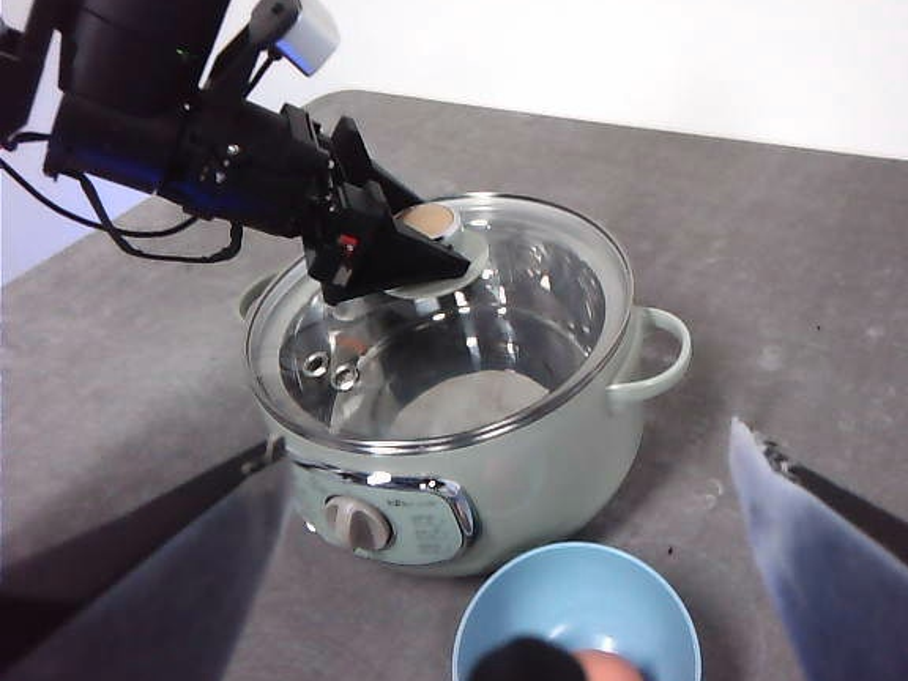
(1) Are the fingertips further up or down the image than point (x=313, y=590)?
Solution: up
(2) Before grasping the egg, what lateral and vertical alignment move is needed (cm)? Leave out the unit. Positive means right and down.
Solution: (4.7, 23.5)
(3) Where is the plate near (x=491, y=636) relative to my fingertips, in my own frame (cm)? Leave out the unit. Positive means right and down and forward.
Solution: (-1.3, 22.4, 17.8)
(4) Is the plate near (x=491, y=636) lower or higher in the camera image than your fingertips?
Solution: lower
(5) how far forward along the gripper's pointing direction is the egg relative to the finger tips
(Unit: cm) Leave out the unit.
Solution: 16.3
